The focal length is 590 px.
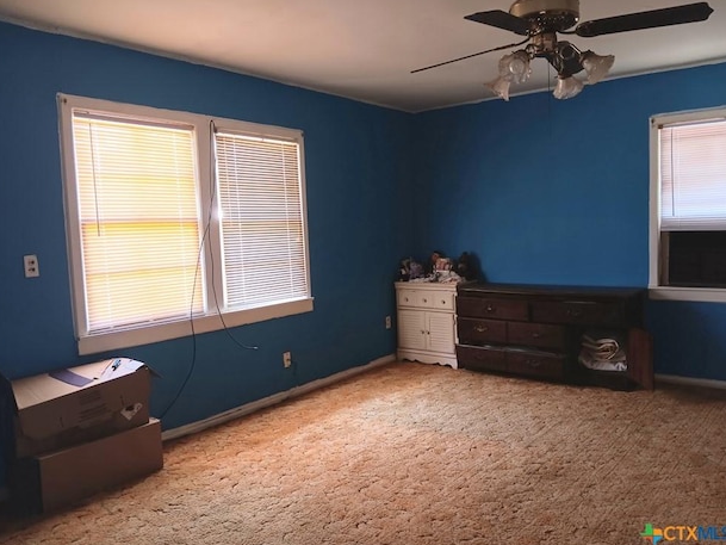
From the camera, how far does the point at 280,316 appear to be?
439cm

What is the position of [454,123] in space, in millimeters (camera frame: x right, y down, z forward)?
(864, -1402, 5533)

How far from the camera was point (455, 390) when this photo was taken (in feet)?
14.7

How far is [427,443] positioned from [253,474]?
1.02 metres

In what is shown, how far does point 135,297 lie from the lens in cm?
351

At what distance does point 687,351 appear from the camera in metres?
4.44

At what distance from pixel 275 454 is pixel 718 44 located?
3.80 metres

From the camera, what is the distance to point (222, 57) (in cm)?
375

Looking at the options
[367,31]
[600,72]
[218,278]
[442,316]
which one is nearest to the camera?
[600,72]

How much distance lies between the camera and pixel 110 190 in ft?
11.1

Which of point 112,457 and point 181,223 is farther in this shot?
point 181,223

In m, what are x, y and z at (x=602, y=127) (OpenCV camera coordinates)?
(1.92, -1.16, 4.69)

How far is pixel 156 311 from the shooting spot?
362cm

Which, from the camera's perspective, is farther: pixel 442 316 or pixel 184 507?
pixel 442 316

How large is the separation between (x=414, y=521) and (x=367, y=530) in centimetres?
21

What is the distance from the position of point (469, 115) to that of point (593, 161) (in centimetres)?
125

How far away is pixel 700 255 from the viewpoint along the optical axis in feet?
14.5

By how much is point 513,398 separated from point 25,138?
3.45 meters

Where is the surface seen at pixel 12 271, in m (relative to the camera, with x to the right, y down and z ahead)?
(-1.76, -0.01, 2.97)

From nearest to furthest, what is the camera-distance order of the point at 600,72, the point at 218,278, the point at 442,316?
the point at 600,72 → the point at 218,278 → the point at 442,316

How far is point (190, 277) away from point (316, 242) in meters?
1.22

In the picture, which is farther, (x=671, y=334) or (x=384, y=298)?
(x=384, y=298)

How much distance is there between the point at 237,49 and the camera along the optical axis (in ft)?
11.8
